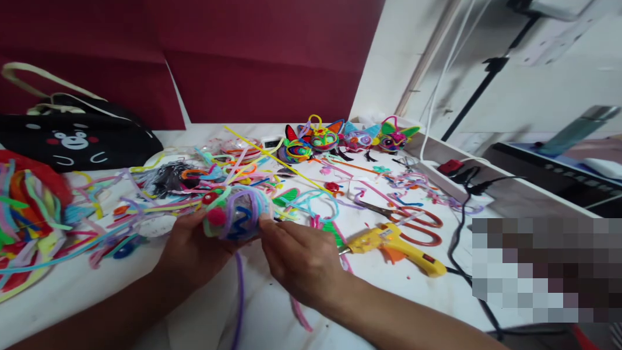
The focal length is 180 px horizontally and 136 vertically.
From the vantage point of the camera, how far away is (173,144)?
546 mm

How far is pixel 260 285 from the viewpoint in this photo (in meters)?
0.24

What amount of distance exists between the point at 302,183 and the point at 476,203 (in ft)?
1.20

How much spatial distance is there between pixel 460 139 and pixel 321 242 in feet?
3.02

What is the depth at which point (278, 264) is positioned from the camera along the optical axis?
0.18 metres

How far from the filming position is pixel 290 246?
0.551ft

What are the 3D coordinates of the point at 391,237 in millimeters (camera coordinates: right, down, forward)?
(129, 134, 309)

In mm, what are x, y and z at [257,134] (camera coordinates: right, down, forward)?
(-166, -163, 543)

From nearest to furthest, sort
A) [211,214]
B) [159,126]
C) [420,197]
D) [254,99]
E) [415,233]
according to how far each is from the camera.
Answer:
[211,214], [415,233], [420,197], [159,126], [254,99]

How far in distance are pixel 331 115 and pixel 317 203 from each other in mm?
428

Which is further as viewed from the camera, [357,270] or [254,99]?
[254,99]

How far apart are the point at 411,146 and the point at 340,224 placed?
45.1cm

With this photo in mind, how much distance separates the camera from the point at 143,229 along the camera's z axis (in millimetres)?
259

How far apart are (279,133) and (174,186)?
1.120ft

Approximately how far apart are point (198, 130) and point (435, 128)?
34.16 inches

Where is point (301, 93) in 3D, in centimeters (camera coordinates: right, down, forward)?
(-3.5, -35.5, 58.8)

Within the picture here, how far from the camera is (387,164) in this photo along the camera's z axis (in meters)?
0.54

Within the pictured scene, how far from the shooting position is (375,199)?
16.03 inches

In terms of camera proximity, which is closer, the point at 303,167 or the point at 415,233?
the point at 415,233

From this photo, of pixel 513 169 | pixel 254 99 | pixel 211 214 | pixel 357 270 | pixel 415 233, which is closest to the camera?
pixel 211 214

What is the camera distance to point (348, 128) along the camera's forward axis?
0.59 meters

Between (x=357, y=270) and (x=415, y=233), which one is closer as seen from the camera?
(x=357, y=270)

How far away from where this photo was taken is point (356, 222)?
358 mm
